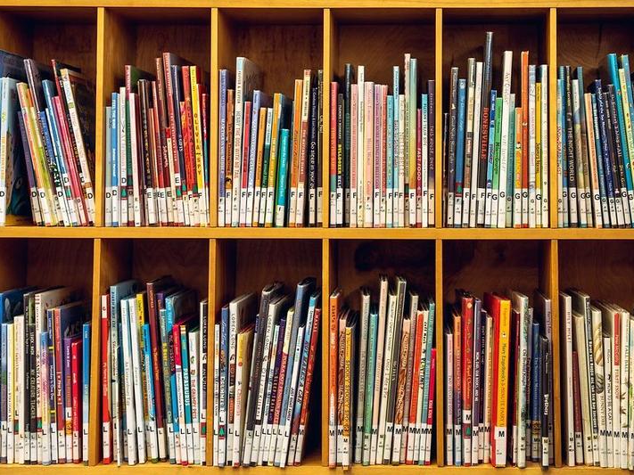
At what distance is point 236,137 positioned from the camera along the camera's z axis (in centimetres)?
147

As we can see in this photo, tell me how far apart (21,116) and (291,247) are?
0.77 metres

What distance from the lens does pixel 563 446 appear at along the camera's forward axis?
1.44m

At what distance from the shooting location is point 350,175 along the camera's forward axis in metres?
1.46

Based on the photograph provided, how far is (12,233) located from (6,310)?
197mm

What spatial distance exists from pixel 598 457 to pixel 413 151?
2.77ft

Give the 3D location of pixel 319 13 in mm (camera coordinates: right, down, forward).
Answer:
(7, -587, 1578)

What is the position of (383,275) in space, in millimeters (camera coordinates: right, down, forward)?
(178, 102, 1594)

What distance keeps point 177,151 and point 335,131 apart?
39cm

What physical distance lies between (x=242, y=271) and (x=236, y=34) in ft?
2.24

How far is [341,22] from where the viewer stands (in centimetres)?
168

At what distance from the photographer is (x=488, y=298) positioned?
5.09ft

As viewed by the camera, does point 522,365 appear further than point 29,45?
No

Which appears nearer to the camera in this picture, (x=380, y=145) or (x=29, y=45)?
(x=380, y=145)

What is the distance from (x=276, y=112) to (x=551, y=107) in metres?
0.66

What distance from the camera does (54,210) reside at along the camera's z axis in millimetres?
1515

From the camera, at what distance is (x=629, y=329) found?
138cm

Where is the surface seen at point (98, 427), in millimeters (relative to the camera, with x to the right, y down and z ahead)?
(-534, 464, 1481)

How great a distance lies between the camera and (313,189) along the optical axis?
147 centimetres

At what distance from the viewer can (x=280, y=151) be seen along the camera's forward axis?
57.7 inches

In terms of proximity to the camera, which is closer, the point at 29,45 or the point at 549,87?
the point at 549,87
